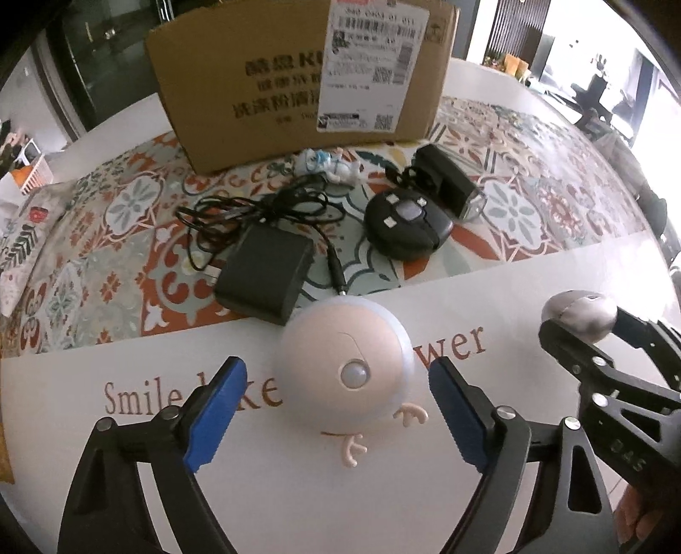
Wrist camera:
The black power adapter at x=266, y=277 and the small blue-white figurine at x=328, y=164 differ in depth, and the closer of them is the black power adapter.
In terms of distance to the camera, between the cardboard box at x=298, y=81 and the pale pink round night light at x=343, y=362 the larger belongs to the cardboard box.
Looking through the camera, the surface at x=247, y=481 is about 4.5 in away.
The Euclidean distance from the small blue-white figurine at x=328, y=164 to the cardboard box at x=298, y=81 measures 2.9 in.
